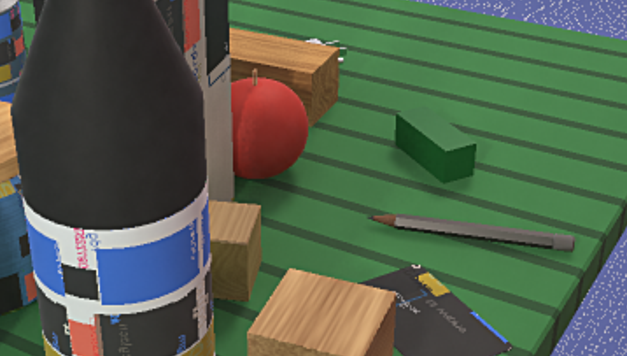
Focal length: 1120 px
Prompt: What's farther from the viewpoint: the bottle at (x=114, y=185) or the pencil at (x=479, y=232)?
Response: The pencil

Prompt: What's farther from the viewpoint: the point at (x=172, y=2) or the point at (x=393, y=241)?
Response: The point at (x=393, y=241)

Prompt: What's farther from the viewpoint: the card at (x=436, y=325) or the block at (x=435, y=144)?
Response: The block

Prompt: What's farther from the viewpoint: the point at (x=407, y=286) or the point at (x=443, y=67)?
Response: The point at (x=443, y=67)

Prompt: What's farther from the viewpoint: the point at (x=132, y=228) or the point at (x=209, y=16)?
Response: The point at (x=209, y=16)

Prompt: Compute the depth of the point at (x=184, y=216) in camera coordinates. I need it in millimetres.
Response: 437 millimeters

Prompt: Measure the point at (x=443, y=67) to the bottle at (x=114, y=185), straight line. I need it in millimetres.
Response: 517 millimeters

